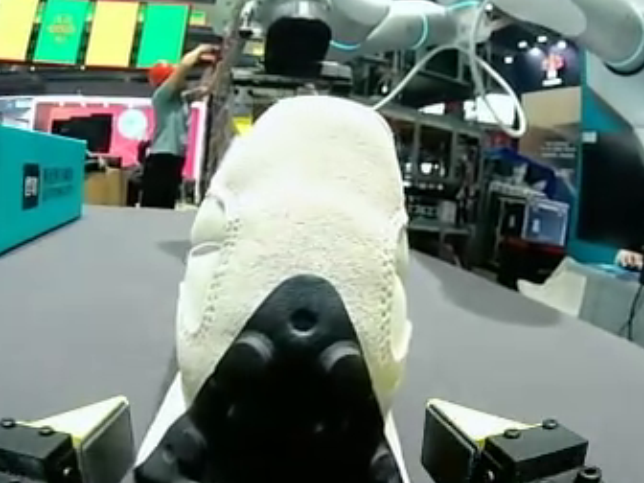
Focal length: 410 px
Operator: how far away is the shoe near (294, 265) from the camera in this shot
Robot: 0.09 meters
Operator: Check: the surface at (8, 10) nearer than 2 meters to camera?
Robot: no
Operator: I'm wondering how far the surface at (459, 395) is from the surface at (236, 240).
Robot: 0.17 meters
Operator: depth check: the surface at (459, 395) vs the surface at (215, 2), which is farther
Robot: the surface at (215, 2)
Operator: Depth order question: does the surface at (236, 240) come after the surface at (79, 48) going away from the camera?
Robot: no
Operator: Now find how far the shoe near (294, 265) is from the surface at (432, 390).
Robot: 0.15 meters
